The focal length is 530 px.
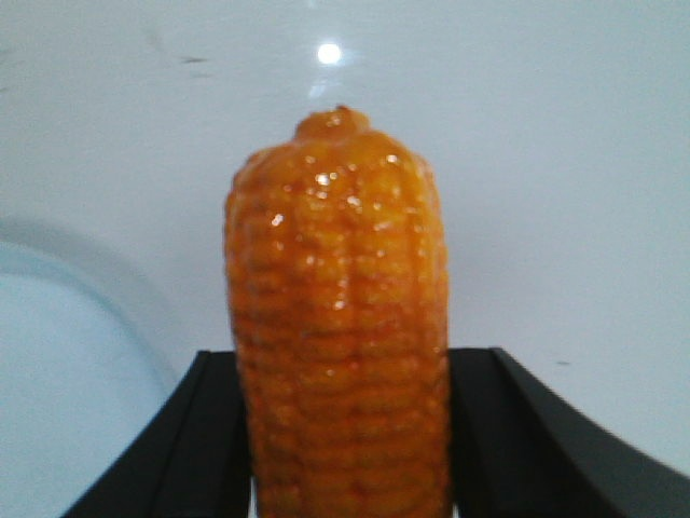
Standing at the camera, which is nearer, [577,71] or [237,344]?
[237,344]

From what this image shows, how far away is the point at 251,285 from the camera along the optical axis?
88 mm

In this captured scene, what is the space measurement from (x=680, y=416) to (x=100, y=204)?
0.817ft

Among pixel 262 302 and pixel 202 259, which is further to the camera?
pixel 202 259

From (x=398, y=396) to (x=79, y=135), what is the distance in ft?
0.675

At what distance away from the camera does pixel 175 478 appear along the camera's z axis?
77 millimetres

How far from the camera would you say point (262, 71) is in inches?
9.24

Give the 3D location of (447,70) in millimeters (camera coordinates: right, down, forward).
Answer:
(46, -76, 231)

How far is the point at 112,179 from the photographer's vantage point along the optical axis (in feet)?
0.755

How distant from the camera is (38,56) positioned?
0.241 m

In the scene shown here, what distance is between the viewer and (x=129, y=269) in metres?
0.224

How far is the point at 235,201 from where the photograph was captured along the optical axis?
93 millimetres

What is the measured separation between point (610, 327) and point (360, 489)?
164mm

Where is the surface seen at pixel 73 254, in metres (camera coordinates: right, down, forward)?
(-0.113, 0.003, 0.225)

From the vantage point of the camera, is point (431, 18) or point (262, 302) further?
point (431, 18)

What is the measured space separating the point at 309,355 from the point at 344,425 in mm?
13

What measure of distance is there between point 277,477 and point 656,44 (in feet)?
0.775

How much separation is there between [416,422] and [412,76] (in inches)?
6.98

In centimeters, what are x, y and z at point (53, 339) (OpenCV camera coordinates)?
(-11.8, 3.8, 22.0)

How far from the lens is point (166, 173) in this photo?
23.0cm

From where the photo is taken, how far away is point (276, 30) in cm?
23.7
